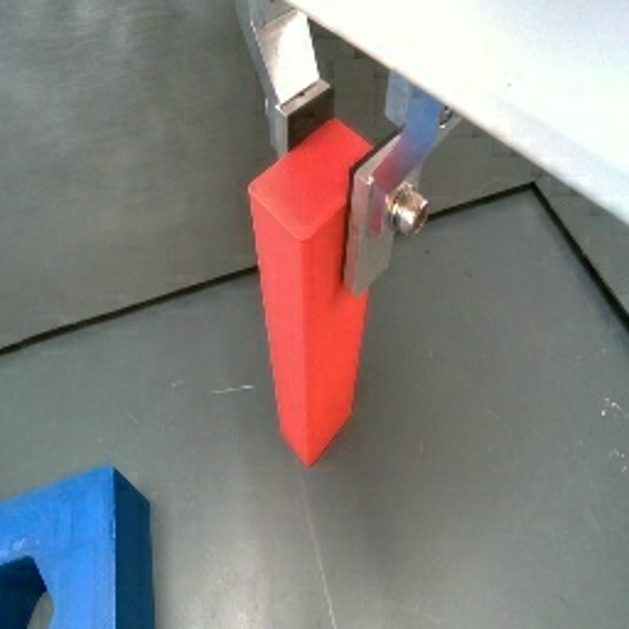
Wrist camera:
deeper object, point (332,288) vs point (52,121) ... point (52,121)
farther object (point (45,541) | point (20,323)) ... point (20,323)
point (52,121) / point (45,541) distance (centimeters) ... 19.3
